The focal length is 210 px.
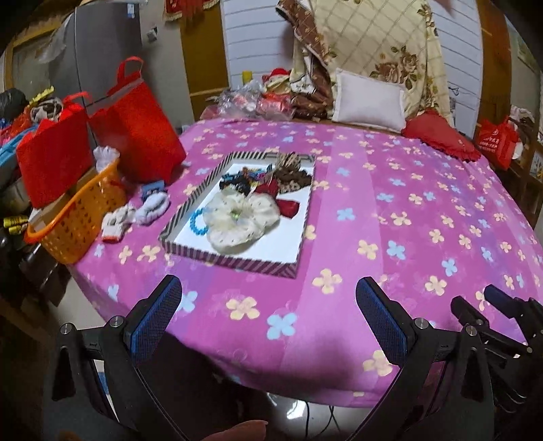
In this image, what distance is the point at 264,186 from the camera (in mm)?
419

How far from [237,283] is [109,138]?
0.473 metres

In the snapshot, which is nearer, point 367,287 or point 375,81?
point 367,287

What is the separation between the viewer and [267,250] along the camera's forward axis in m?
0.323

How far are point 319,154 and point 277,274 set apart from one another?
41.7cm

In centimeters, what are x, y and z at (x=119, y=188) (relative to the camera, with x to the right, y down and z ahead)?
(-37.6, -8.5, 42.7)

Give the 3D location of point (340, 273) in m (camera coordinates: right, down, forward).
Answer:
(0.103, 0.074, 0.281)

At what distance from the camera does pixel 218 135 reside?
0.741 m

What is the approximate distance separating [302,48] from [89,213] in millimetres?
1165

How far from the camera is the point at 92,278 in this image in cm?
28.6

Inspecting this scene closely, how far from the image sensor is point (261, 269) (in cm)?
28.3

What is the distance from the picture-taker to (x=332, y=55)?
0.857 m

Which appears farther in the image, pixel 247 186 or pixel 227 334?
pixel 247 186

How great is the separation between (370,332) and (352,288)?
69 millimetres

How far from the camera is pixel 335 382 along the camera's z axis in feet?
0.562

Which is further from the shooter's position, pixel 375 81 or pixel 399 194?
pixel 375 81

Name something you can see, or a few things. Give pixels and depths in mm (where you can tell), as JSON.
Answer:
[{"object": "bed", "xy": [389, 217], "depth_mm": 357}, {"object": "striped tray", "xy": [233, 263], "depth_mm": 289}, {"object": "blue bracelet", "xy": [197, 222]}]

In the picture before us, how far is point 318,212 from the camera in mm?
384
